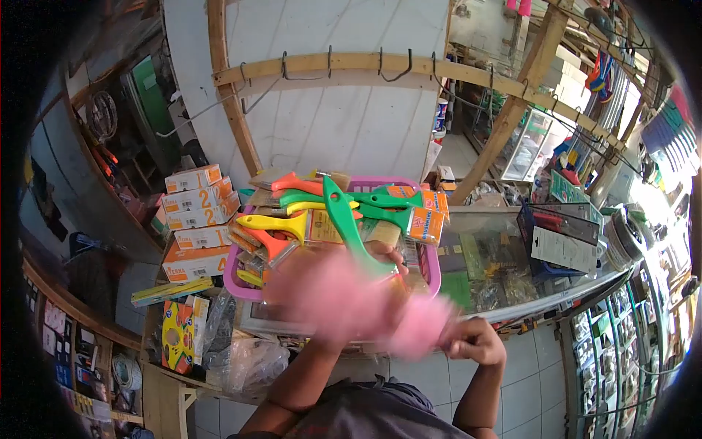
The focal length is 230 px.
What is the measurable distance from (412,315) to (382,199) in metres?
0.250

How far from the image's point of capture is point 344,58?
0.358 metres

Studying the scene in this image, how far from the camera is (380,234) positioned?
0.395 m

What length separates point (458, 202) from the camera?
0.780 m

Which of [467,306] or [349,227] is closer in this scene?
[349,227]

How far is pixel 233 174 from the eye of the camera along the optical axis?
651 millimetres

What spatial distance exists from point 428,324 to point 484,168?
1.826 ft

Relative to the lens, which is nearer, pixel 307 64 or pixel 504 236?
pixel 307 64

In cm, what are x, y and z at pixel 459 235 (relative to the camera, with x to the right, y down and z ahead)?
(35.5, 3.9, 78.1)

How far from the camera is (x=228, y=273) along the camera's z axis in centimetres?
37.0

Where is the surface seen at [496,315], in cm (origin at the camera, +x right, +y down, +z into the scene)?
(34.5, 23.5, 47.1)

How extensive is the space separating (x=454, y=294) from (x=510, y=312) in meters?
0.210

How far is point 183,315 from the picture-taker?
0.412 metres

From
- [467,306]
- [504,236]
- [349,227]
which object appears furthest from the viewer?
[504,236]

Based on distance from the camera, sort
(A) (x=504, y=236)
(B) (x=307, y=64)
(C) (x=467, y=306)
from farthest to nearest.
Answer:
1. (A) (x=504, y=236)
2. (C) (x=467, y=306)
3. (B) (x=307, y=64)

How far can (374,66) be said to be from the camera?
1.225 ft

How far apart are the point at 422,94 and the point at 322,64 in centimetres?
24.2

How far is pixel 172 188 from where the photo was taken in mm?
519

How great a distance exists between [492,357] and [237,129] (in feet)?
2.425

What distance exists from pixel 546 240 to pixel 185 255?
1.036 meters

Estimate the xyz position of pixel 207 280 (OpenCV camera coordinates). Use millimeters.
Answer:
(-452, 163, 525)

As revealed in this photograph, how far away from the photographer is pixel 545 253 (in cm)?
45.6
